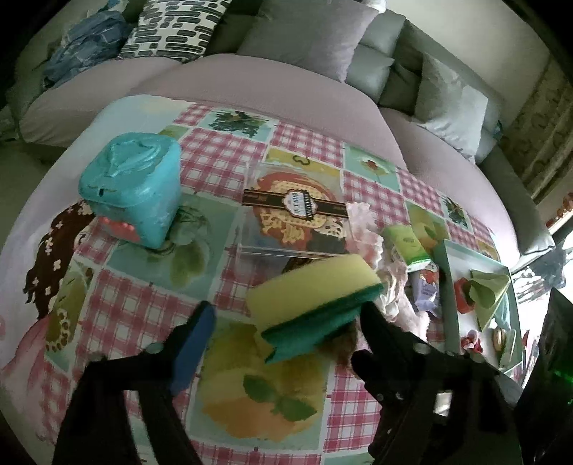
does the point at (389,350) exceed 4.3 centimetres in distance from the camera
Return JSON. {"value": true}
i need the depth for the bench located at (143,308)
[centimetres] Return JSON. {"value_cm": 15.8}
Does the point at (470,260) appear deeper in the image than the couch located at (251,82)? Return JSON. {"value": false}
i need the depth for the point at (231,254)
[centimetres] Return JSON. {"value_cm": 20.8}
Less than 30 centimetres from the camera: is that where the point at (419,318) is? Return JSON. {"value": true}
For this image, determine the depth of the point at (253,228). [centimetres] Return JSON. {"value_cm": 16.1}
